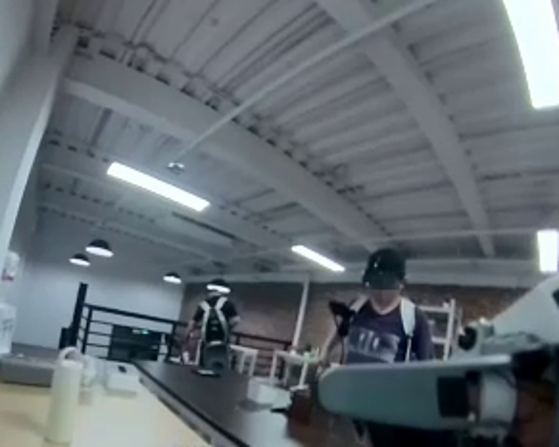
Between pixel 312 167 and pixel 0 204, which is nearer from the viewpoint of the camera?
pixel 0 204

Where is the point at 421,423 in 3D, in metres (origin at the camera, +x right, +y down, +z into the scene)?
(0.074, 0.087, 0.117)

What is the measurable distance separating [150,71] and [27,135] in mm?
1189

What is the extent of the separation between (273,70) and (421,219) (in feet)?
9.59

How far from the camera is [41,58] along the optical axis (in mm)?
1431

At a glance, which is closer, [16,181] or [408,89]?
[16,181]

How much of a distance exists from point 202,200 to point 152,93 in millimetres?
1283

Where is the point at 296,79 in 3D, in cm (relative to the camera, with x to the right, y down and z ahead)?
(17.1, -110.5, 231.0)

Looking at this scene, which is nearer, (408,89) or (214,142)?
(408,89)

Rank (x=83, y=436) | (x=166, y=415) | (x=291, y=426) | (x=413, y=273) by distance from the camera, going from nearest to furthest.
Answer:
1. (x=83, y=436)
2. (x=166, y=415)
3. (x=291, y=426)
4. (x=413, y=273)

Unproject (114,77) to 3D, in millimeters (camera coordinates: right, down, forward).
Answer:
(-1156, -1207, 1989)

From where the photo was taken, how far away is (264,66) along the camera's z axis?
220.3cm

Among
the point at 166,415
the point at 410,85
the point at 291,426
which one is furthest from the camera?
the point at 410,85

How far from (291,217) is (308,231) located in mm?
569

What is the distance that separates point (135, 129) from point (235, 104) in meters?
1.15

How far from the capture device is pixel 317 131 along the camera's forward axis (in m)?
2.86

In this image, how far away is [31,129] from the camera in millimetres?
1339

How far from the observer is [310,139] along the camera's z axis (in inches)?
117.18

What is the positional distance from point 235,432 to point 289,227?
14.899ft

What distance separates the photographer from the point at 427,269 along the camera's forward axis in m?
4.59

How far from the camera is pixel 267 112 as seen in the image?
267.4cm

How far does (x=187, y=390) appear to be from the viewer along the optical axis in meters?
1.03

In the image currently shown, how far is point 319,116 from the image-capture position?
266.7cm
